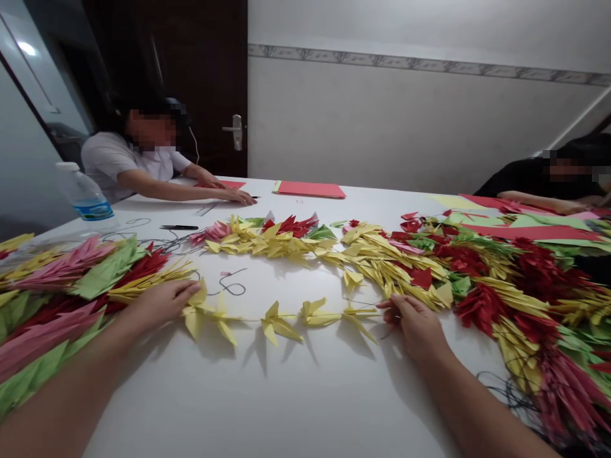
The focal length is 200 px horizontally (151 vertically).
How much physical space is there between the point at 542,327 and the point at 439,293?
13.2 centimetres

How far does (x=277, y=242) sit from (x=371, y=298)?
24.9 centimetres

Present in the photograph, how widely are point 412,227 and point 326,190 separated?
0.458m

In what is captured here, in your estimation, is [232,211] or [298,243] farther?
[232,211]

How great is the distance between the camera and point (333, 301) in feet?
1.224

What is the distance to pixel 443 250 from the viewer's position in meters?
0.545

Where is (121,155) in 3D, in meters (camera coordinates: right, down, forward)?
(-0.635, -0.336, 0.619)

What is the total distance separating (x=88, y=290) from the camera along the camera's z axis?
275 millimetres

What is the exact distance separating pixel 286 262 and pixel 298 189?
63.6cm

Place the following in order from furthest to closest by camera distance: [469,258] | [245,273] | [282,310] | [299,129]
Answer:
1. [299,129]
2. [469,258]
3. [245,273]
4. [282,310]

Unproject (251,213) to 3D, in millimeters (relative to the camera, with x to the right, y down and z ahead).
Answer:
(-196, -72, 699)

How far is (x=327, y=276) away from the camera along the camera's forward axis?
17.59 inches

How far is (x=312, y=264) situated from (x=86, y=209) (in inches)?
22.23

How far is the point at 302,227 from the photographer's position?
581 mm

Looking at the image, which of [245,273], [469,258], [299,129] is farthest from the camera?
[299,129]

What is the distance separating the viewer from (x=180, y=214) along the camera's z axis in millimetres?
631

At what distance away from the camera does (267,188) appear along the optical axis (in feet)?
3.204

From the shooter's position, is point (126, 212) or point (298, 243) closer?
point (298, 243)

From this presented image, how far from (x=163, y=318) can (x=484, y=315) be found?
50.7 cm

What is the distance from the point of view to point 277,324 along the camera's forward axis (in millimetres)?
308

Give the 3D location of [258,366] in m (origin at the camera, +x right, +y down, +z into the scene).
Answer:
(-0.064, 0.244, 0.262)

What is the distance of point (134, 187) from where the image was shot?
0.659m

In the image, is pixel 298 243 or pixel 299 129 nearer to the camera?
pixel 298 243
